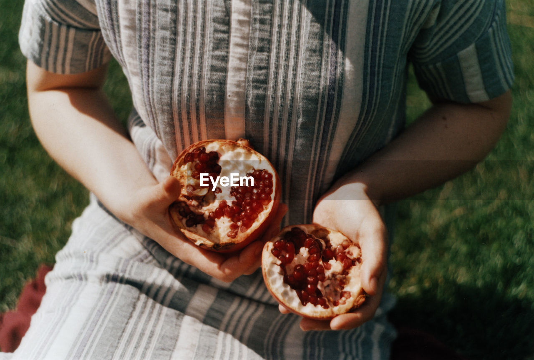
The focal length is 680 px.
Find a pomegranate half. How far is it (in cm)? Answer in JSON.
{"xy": [224, 193], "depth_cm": 56.2}
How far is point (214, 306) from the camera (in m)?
0.618
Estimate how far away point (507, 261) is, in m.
0.832
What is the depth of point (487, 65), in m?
0.538
